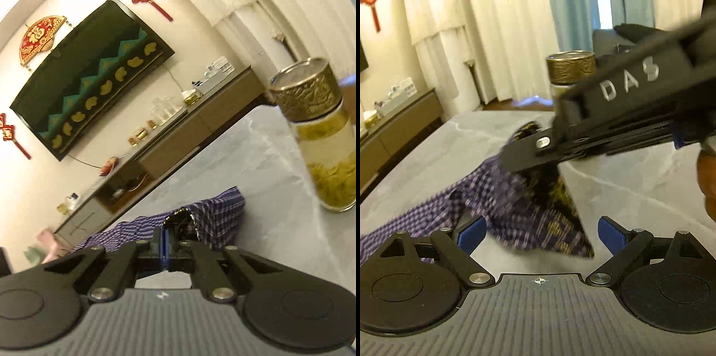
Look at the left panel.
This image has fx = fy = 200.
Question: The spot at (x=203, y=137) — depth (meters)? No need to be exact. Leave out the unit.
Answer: 1.62

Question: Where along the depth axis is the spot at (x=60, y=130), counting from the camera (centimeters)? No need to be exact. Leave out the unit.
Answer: 166

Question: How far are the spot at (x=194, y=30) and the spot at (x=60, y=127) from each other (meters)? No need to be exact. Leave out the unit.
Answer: 1.58

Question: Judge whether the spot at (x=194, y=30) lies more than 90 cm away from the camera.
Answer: Yes

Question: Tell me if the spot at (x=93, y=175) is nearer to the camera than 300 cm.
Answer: Yes

